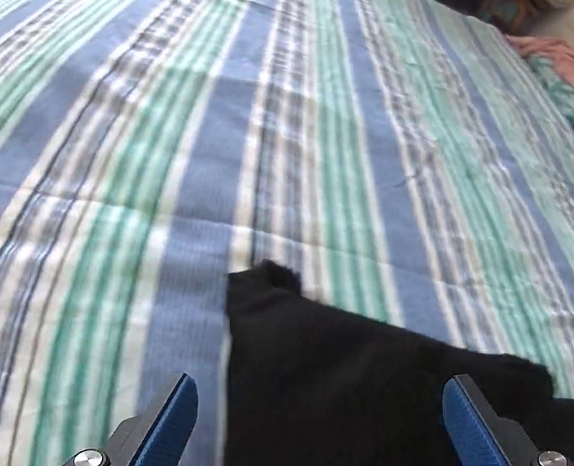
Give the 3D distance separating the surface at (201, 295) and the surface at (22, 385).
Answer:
14.8 centimeters
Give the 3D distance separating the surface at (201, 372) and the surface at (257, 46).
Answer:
51.6 centimeters
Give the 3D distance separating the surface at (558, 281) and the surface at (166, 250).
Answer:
52.9 centimeters
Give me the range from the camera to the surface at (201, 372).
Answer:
25.0 centimeters
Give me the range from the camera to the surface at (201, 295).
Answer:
29.0 centimeters
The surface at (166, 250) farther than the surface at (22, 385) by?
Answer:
10.2 centimeters
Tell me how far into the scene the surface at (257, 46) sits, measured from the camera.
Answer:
58.7 centimeters
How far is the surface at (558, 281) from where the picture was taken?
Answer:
48.7 centimeters
